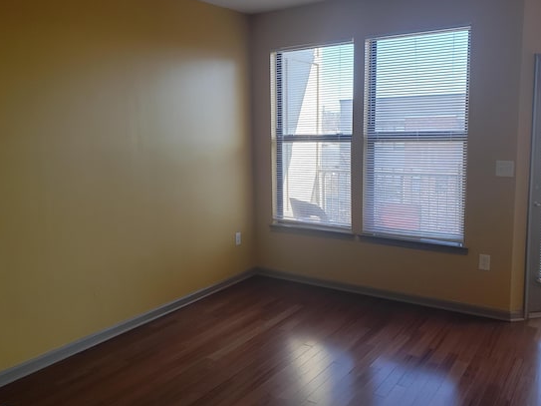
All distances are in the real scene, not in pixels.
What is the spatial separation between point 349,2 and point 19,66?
8.65 feet

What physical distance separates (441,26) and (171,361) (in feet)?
10.2

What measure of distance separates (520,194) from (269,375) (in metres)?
2.23

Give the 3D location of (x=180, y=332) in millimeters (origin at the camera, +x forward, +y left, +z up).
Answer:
(3502, 668, -963)

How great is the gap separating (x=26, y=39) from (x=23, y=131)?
0.55 m

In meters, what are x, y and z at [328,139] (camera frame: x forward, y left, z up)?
(4.28, -0.53, 0.58)

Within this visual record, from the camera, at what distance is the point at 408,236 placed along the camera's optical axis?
12.9 ft

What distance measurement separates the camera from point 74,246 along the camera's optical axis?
10.3 feet

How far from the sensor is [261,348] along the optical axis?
10.6 ft

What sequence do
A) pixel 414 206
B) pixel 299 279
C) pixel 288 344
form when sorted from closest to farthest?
pixel 288 344 → pixel 414 206 → pixel 299 279

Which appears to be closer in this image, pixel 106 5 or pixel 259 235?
pixel 106 5

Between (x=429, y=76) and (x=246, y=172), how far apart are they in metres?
1.91

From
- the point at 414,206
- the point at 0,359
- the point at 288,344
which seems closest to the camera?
the point at 0,359

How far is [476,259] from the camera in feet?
12.0

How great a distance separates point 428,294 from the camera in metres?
3.90

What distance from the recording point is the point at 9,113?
2.69 metres

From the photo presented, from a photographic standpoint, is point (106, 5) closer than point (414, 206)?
Yes

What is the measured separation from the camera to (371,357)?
308 cm

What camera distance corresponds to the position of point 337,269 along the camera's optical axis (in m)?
4.35

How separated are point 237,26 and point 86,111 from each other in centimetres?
187

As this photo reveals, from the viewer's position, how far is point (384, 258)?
13.4ft

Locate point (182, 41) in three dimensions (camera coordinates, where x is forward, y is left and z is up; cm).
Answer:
(379, 72, 132)
